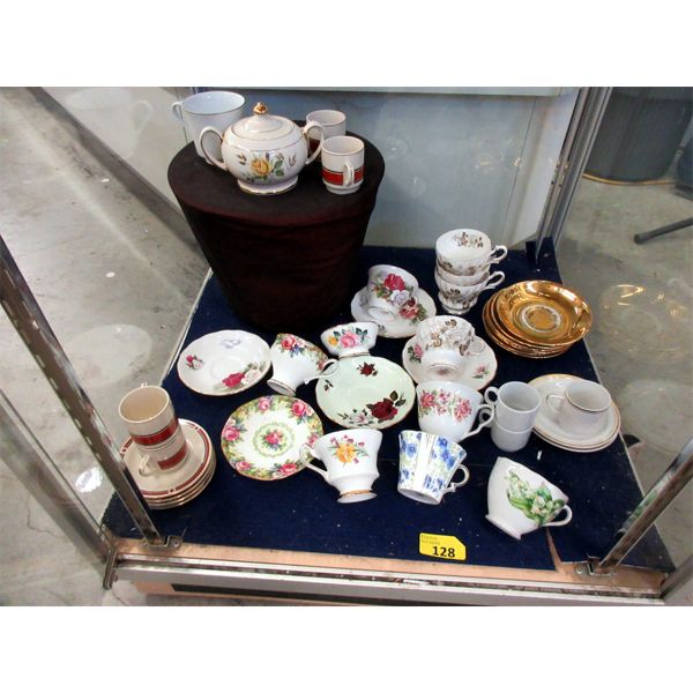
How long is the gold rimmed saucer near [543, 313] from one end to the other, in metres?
I'd guess 0.148 m.

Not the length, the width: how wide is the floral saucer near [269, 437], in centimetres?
12.7 cm

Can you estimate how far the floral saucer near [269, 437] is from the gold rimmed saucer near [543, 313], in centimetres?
Just about 46.4 cm.

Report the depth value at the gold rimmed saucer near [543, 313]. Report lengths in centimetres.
Roughly 112.9 cm from the viewpoint.

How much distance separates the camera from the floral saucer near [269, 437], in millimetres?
I'd estimate 956 mm.

